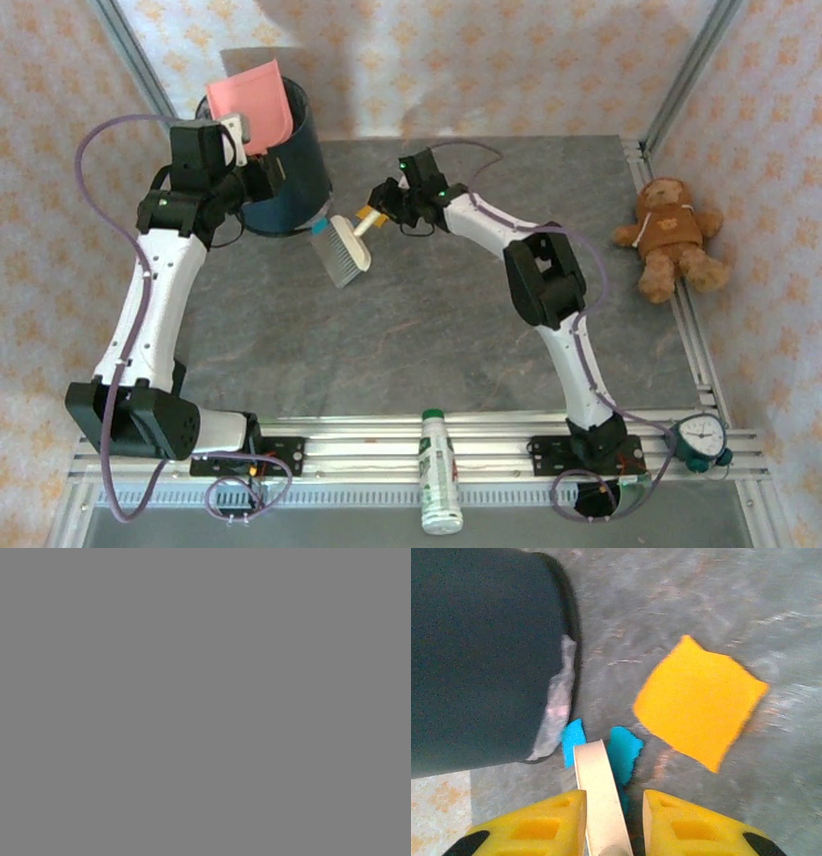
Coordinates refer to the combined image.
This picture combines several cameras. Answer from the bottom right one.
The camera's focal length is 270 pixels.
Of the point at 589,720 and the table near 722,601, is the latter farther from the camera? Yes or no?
No
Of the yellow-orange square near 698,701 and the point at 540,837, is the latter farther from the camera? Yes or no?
No
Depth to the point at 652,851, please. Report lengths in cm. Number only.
7.4
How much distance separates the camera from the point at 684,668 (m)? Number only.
0.151
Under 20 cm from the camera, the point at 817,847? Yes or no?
Yes
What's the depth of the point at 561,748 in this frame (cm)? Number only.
25.3
